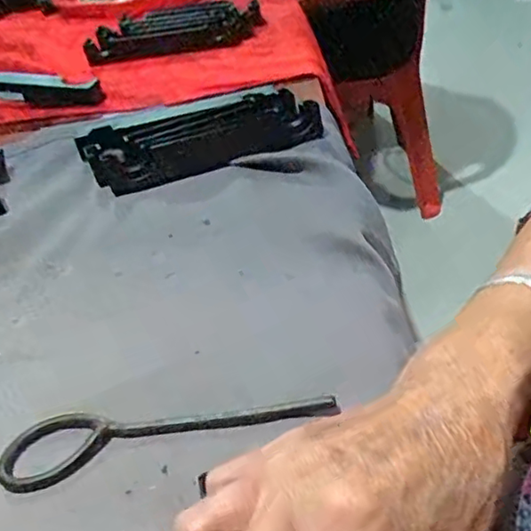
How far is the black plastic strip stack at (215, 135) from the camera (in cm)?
55.8
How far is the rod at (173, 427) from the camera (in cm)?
33.1
